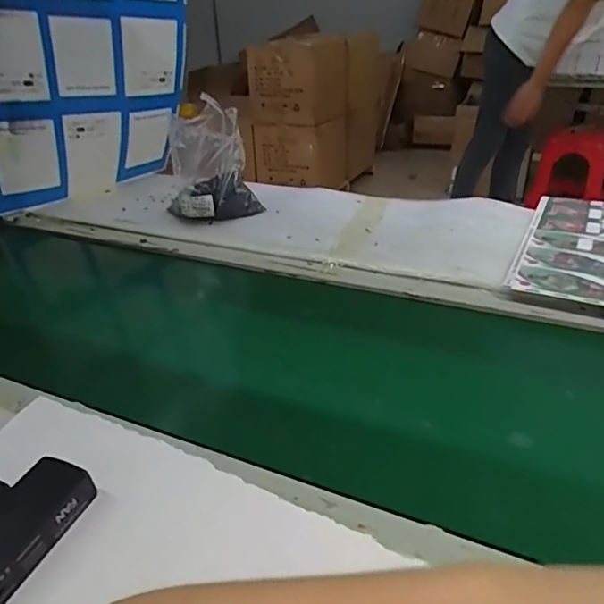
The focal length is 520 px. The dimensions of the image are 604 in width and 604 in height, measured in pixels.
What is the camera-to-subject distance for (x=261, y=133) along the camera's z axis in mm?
2528

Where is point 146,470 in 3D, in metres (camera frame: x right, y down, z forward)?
(-0.117, 0.126, 0.386)

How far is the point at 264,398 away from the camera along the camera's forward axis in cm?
80.0

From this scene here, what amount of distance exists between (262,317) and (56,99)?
0.50 m

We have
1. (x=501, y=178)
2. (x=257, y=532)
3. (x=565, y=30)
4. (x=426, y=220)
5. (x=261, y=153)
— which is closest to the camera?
(x=257, y=532)

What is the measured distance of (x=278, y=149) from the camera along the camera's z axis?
2511 mm

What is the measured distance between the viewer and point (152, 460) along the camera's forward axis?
15.34 inches

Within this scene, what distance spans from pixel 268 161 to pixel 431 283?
2.09 m

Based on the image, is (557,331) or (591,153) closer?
(557,331)

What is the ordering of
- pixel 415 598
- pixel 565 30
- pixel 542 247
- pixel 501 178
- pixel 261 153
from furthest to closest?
pixel 261 153 → pixel 501 178 → pixel 565 30 → pixel 542 247 → pixel 415 598

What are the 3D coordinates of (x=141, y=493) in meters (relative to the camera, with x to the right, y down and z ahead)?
(-0.118, 0.141, 0.378)

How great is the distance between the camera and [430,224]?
2.479 feet

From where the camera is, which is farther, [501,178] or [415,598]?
[501,178]

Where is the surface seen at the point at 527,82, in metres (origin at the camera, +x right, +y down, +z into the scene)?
(0.821, -0.798, 1.876)

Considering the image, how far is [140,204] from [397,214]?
45.4cm

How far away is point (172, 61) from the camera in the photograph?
0.91 meters

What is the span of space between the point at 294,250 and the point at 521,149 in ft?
6.10

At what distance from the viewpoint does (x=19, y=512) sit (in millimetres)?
338

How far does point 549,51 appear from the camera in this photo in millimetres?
1773

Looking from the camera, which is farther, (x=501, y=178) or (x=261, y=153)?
(x=261, y=153)

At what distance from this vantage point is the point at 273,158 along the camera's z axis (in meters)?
2.56

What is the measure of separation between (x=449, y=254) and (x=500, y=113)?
157.4 centimetres

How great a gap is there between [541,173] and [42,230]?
2.31 meters
